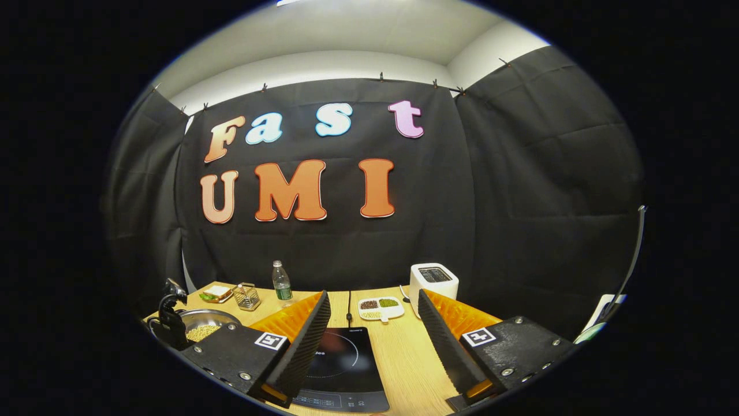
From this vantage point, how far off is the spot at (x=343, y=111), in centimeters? 81.7 centimeters
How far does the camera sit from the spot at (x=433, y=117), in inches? 34.6 inches
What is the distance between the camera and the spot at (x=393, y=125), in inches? 33.4 inches
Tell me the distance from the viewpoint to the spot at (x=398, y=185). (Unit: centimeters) 84.5 centimeters
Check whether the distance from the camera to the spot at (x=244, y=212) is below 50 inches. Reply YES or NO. YES
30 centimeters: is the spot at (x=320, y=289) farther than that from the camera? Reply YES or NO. YES
